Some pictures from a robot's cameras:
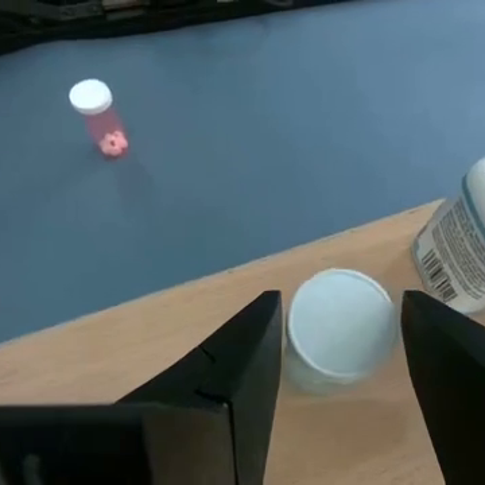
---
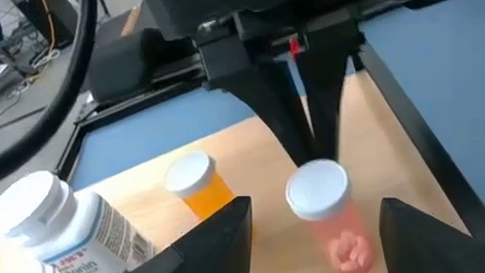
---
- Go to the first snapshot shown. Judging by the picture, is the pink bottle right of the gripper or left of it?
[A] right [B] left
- B
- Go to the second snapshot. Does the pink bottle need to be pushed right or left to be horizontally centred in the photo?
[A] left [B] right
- A
